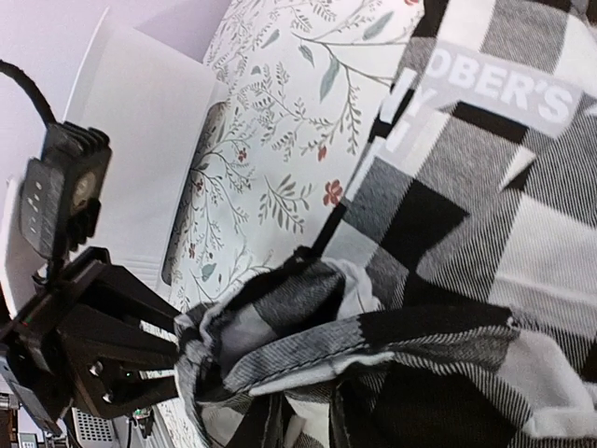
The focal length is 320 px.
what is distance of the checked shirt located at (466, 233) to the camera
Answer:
It's about 10.1 cm away.
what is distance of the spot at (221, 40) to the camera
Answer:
It's about 41.9 cm away.
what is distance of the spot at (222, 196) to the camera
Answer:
It's about 30.8 cm away.
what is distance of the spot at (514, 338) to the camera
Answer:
It's about 8.0 cm away.
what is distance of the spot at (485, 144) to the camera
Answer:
It's about 11.5 cm away.
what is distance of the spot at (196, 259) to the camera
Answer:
It's about 33.0 cm away.
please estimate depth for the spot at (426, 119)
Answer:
Estimated at 13.8 cm.
